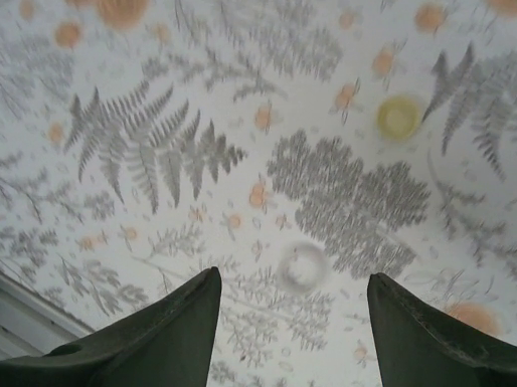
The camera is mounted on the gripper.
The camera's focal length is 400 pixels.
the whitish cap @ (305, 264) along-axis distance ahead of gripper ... 8.9 cm.
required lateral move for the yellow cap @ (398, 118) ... Right.
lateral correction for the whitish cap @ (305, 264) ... Right by 0.7 cm.
